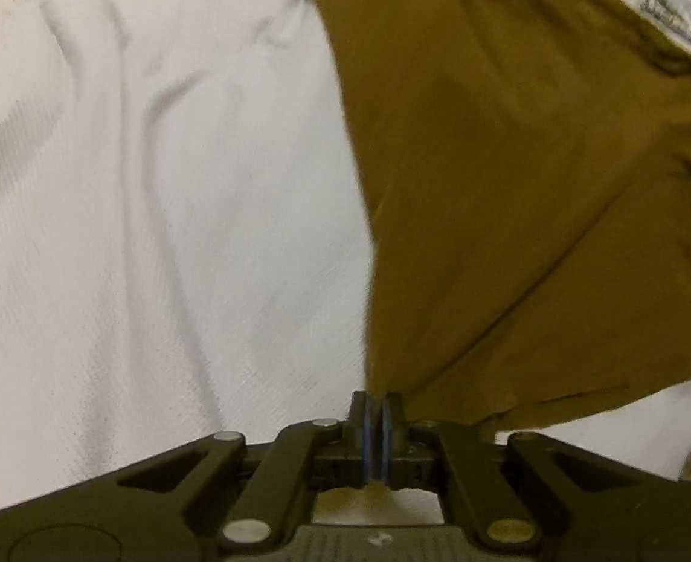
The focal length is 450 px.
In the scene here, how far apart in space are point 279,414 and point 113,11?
268 millimetres

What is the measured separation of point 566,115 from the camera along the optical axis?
0.27 metres

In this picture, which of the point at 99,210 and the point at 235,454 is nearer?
the point at 235,454

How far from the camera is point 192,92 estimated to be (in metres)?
0.23

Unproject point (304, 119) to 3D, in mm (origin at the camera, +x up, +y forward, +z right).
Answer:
(88, 236, -23)

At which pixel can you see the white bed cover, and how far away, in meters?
[116, 180], 0.197 meters

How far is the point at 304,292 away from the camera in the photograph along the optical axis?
0.20 m

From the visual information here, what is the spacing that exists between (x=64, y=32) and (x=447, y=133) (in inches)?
9.85

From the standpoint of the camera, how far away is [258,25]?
25.8cm

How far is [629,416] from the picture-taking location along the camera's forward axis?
21.6 cm

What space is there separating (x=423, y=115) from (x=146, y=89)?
158mm

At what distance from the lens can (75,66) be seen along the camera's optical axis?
0.687 ft

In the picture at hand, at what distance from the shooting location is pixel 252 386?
0.18 m

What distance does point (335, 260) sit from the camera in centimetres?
20.8

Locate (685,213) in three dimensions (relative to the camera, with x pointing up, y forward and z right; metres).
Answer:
(0.056, 0.274, 0.260)

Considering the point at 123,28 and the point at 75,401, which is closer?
the point at 75,401

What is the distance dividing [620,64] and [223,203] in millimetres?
367

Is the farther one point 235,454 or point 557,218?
point 557,218
